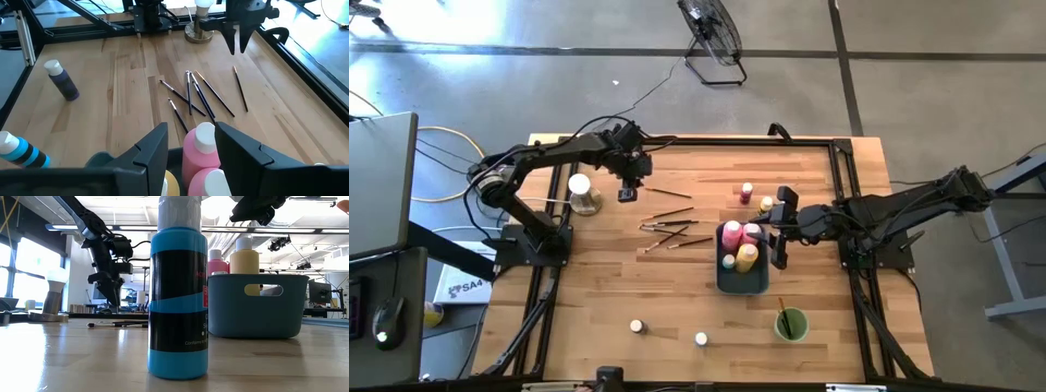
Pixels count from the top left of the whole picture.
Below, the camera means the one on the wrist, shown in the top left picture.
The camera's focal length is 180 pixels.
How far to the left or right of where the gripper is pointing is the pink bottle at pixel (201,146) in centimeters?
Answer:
1.3 cm to the right
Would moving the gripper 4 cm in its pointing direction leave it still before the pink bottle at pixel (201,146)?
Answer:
yes
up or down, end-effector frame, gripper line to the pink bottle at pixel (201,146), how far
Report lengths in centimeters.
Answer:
5.2 cm down
